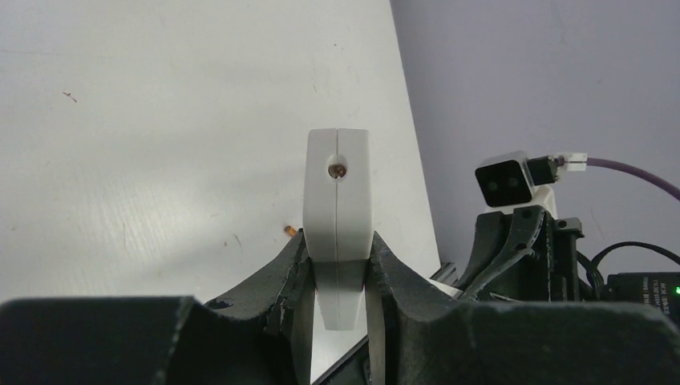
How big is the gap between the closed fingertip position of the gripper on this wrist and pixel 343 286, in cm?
2.7

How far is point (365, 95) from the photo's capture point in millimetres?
644

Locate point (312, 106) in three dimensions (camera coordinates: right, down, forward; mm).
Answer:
(-51, -138, 537)

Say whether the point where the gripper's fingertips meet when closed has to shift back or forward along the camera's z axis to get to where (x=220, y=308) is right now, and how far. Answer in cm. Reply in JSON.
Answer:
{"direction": "back", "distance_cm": 8.0}

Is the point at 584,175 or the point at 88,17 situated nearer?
the point at 88,17

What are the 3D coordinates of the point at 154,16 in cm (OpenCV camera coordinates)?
(-20.6, -19.3, 37.0)

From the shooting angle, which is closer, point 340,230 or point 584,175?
point 340,230

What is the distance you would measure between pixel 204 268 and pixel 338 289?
0.305 metres

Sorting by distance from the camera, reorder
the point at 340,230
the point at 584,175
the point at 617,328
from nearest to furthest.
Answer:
the point at 617,328 < the point at 340,230 < the point at 584,175

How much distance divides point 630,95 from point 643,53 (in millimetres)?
64

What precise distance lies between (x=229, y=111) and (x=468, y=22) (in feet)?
1.740

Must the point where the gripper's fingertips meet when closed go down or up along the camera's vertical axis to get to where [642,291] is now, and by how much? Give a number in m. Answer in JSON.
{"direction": "down", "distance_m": 0.054}

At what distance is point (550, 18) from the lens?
61.2cm

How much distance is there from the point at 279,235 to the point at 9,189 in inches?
10.70

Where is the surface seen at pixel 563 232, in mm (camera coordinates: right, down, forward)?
(164, 27, 260)

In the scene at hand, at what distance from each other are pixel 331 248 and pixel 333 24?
576 millimetres

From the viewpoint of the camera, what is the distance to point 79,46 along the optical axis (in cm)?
31.8

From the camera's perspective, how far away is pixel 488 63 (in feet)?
2.267

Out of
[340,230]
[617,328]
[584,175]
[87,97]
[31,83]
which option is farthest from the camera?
[584,175]

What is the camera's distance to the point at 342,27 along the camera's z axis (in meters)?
0.611

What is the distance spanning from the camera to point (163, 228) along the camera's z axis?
0.359 metres

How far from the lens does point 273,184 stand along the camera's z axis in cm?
47.0

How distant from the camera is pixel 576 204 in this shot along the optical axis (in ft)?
2.187

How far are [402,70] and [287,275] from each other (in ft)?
2.418

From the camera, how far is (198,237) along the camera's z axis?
15.19 inches

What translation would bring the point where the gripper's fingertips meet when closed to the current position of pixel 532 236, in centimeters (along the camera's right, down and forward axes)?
(13.5, 1.0, 9.6)
